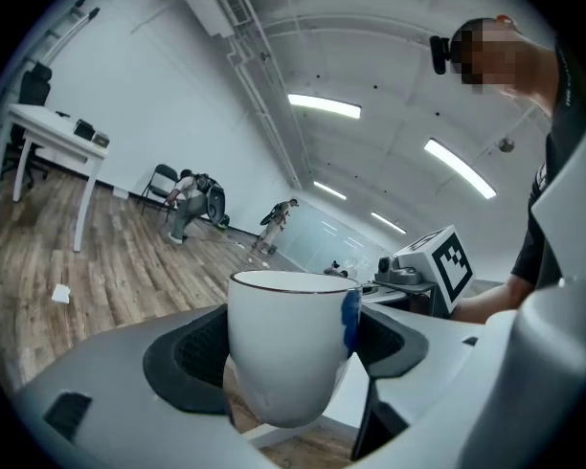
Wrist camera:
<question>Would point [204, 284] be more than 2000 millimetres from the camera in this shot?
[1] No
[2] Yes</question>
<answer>1</answer>
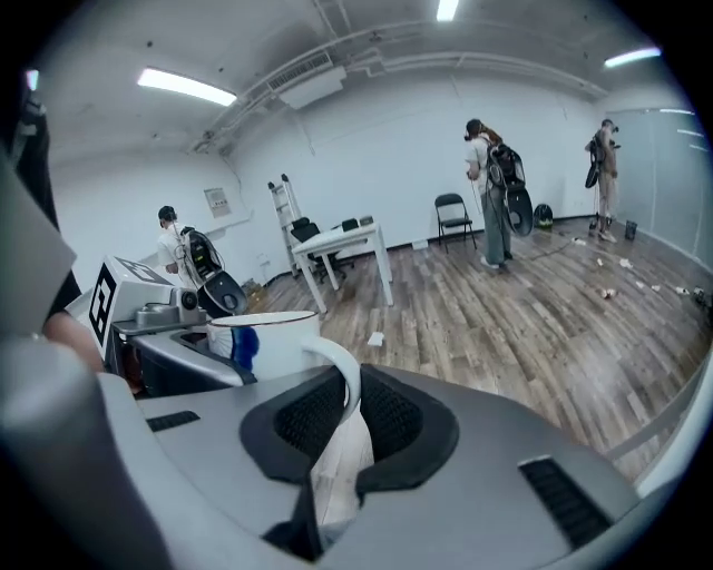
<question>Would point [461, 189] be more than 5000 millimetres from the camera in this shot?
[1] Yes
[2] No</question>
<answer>2</answer>
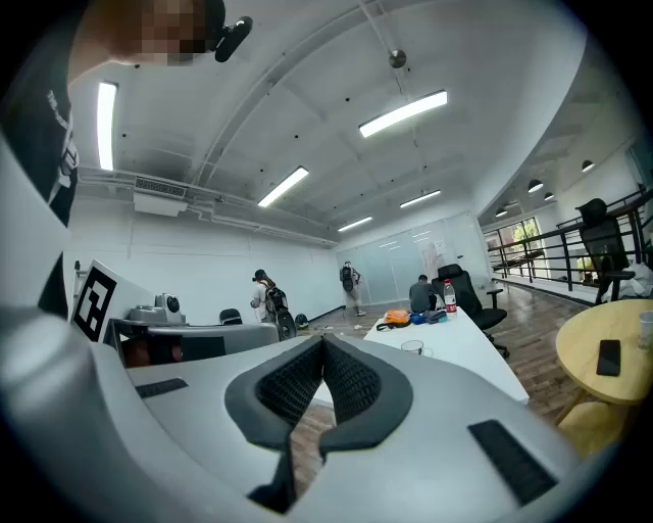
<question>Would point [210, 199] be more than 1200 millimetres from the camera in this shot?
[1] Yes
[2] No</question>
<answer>1</answer>
